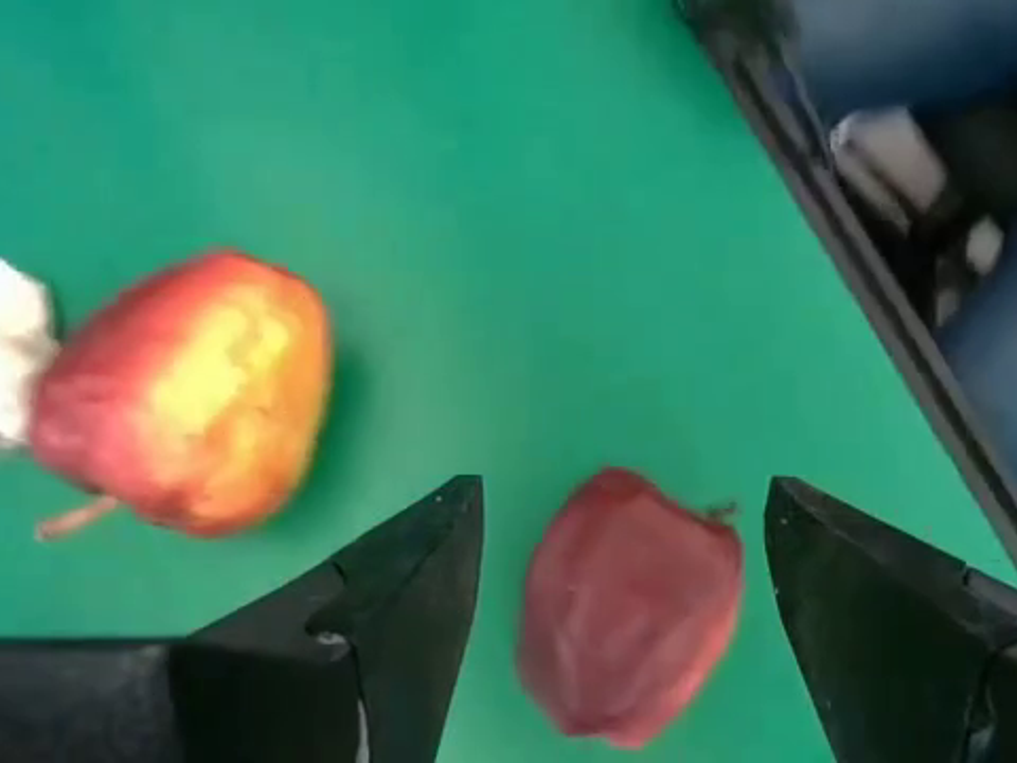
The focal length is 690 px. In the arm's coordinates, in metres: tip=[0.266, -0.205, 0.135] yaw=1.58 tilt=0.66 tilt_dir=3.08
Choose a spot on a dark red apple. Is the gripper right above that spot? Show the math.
Dark red apple: pixel (628, 605)
Where the gripper would land: (587, 551)
Gap right in the image ≈ 0.011 m
Gap up in the image ≈ -0.014 m
Image right, in the arm's axes = (cos(yaw), sin(yaw)) = (cos(1.58), sin(1.58)) = (-0.009, 1.000)
Image up, in the arm's axes = (-sin(yaw), cos(yaw)) = (-1.000, -0.009)
Move = gap right · image right + gap up · image up = 0.011 · (-0.009, 1.000) + (-0.014) · (-1.000, -0.009) = (0.014, 0.011) m
New position = tip + move = (0.266, -0.205) + (0.014, 0.011) = (0.280, -0.194) m
Distance to move = √(0.014² + 0.011²) = 0.018 m
Lined up (within 0.02 m)? 0.018 < 0.02, so yes
